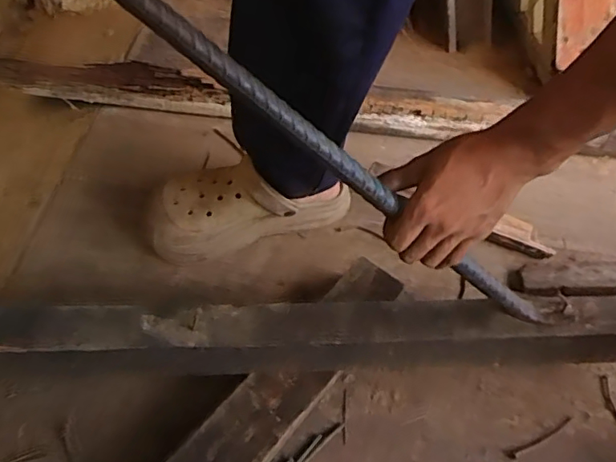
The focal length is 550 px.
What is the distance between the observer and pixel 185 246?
0.677m

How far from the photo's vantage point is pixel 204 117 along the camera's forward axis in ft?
2.870

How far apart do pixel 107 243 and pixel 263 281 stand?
0.690ft

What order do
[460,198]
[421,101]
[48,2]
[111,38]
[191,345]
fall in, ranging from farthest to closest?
[48,2] → [111,38] → [421,101] → [191,345] → [460,198]

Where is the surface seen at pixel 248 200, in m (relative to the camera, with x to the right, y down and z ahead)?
(-0.074, -0.037, 0.663)

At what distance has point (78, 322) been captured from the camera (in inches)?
19.52

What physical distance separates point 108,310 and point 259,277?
0.757 ft

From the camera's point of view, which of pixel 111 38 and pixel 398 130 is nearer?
pixel 398 130

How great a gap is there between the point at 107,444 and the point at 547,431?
1.516ft

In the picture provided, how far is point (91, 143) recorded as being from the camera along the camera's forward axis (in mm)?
809

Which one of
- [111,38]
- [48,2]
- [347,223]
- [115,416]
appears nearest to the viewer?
[115,416]

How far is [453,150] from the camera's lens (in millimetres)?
443

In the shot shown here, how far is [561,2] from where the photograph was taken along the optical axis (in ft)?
2.869

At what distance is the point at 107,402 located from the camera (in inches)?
22.76

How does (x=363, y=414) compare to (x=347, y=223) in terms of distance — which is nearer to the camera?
(x=363, y=414)

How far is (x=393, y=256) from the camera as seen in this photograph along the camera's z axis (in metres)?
0.749

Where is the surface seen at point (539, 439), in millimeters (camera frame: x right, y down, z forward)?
(243, 218, 627)

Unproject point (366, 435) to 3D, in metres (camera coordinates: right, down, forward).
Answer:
(0.059, 0.210, 0.600)

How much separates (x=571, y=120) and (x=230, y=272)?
443mm

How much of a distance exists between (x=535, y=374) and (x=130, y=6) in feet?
1.951

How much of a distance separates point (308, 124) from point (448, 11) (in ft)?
2.575

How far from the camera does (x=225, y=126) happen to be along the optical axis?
860mm
